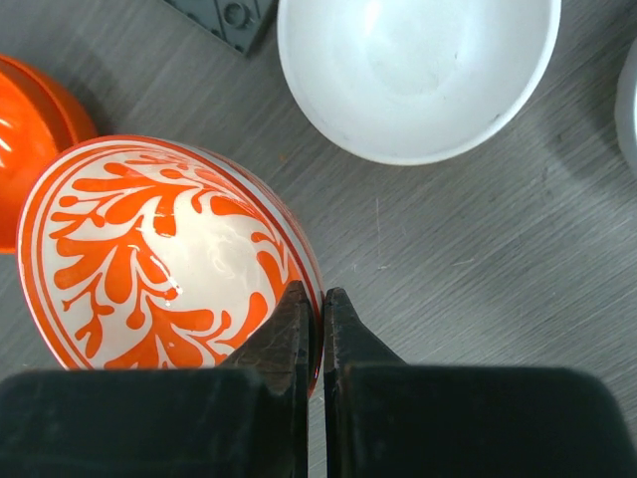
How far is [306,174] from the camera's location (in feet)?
0.872

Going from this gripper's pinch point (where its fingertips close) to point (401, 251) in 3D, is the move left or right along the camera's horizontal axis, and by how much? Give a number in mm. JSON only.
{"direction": "right", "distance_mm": 50}

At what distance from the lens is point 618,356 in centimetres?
24.6

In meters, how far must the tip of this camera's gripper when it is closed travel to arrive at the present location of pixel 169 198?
0.070

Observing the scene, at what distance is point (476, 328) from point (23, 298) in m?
0.344

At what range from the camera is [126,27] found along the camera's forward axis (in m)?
0.271

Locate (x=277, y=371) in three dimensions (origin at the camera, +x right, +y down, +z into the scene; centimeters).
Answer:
(-0.7, 2.4, 7.6)

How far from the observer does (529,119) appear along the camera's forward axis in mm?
228

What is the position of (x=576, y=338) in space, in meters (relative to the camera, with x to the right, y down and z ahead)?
(0.153, 0.059, 0.250)

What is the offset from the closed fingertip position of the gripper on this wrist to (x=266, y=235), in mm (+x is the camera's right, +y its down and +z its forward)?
(-20, -21, 16)

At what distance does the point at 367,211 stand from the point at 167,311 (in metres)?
0.132

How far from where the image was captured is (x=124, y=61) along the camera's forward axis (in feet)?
0.908

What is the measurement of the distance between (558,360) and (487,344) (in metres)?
0.043

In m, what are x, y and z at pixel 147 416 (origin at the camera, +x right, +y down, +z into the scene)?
(-0.013, 0.013, 0.032)

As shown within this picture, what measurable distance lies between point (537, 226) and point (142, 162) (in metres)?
0.207

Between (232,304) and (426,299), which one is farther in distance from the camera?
(426,299)

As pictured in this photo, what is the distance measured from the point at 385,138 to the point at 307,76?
0.155 feet

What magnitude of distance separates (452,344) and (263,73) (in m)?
0.203

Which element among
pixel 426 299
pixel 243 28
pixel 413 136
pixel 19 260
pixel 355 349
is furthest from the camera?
pixel 426 299

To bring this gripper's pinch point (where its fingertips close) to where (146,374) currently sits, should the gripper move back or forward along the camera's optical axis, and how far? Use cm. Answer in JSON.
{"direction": "back", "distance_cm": 11.5}

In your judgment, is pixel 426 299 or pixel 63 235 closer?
pixel 63 235

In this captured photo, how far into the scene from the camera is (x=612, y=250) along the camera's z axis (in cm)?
23.3

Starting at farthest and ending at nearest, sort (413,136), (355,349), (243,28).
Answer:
(243,28) → (413,136) → (355,349)

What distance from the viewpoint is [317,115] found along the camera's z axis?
0.659ft

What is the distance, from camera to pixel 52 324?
161mm

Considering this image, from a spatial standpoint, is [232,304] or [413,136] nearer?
[232,304]

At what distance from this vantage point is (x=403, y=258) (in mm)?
264
